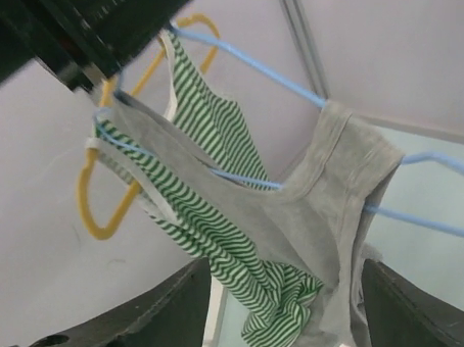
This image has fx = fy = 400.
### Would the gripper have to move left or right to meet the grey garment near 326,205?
It's right for the grey garment near 326,205.

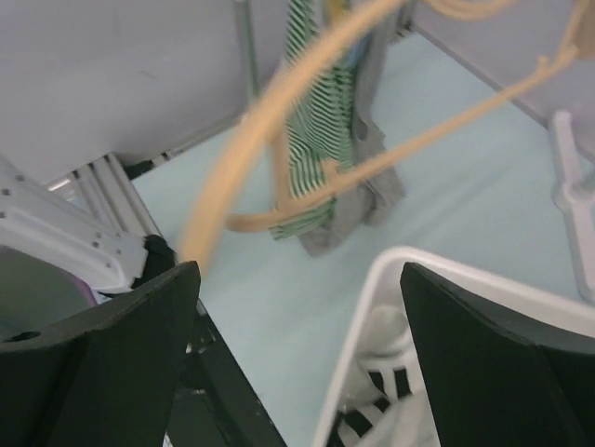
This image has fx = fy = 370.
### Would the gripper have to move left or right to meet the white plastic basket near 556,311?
It's right for the white plastic basket near 556,311.

